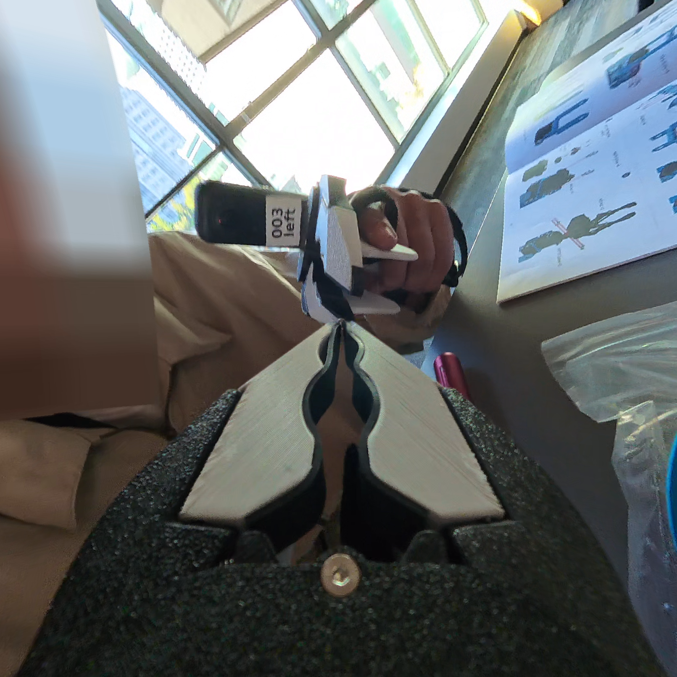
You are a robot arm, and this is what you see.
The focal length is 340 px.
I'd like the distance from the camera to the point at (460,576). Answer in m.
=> approx. 0.049 m
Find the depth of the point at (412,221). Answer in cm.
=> approx. 25.2 cm
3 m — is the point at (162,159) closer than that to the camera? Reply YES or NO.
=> YES
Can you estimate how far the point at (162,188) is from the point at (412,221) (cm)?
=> approx. 184.0 cm
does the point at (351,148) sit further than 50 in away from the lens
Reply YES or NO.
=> YES
